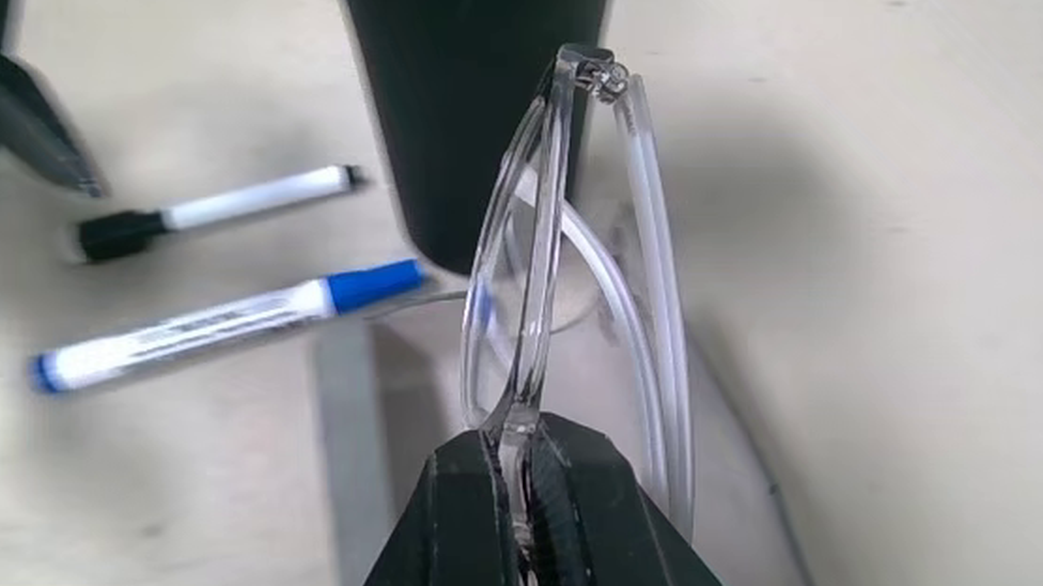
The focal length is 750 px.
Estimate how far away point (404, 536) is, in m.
0.075
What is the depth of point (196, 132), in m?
0.313
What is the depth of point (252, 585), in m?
0.205
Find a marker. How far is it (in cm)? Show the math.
Pixel: (81, 365)
Edges: (32, 379), (420, 268)
Apparent span = √((420 - 32)² + (379 - 268)²) = 404 px
Actual span ≈ 13.5 cm
Depth = focal length · actual span / apparent span = 750 · 13.5 / 404 = 25.1 cm
